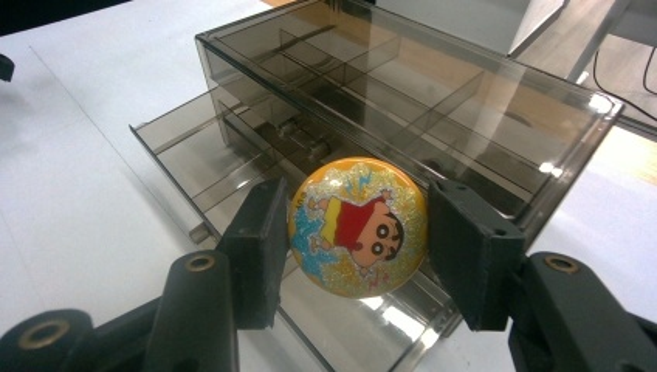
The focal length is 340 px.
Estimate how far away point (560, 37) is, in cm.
177.4
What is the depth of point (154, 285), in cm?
22.1
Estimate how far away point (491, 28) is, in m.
1.496
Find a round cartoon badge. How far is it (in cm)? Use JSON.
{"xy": [357, 227], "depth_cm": 8.8}
